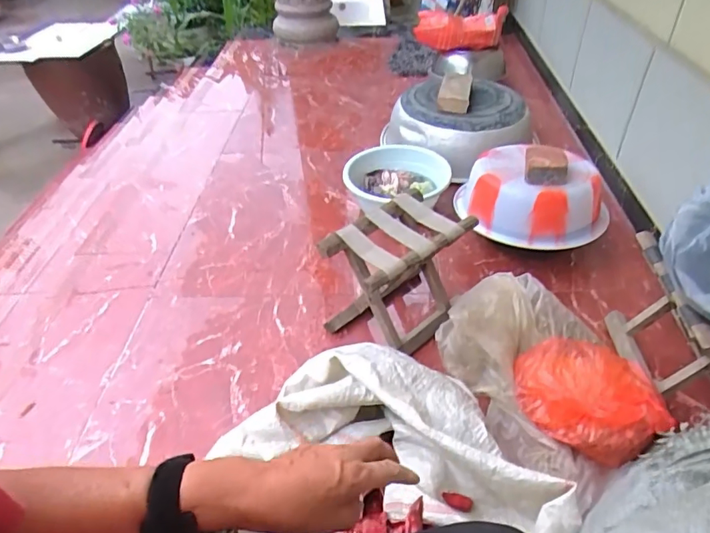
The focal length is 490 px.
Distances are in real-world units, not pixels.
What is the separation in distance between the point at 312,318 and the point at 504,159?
2.292 feet

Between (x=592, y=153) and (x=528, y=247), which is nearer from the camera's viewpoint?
(x=528, y=247)

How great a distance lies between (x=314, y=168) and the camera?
1821mm

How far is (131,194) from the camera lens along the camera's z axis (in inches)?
65.79

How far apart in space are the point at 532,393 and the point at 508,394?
6.8 centimetres

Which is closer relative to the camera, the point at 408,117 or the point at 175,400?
the point at 175,400

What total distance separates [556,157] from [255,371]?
95.2 cm

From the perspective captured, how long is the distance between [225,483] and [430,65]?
2.401 m

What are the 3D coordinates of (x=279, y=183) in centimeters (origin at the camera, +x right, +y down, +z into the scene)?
(-25.3, -28.2, 169.0)

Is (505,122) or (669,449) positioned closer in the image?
(669,449)

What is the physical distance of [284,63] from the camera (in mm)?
2484

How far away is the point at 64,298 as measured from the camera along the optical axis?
1.352m

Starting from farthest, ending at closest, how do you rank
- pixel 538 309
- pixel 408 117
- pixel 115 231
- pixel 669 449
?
pixel 408 117
pixel 115 231
pixel 538 309
pixel 669 449

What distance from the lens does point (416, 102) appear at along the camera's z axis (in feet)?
5.751

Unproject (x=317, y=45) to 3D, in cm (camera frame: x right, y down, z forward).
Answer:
(-17.7, -107.2, 239.5)

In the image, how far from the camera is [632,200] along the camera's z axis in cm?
159.7

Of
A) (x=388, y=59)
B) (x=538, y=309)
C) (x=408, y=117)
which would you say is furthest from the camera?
(x=388, y=59)

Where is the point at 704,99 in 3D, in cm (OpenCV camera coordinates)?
(109.6, -52.5, 144.9)

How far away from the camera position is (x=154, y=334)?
126.3 cm

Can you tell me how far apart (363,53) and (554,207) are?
1.669m

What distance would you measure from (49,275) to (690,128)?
2114 mm

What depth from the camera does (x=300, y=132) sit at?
6.702 feet

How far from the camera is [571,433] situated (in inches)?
36.78
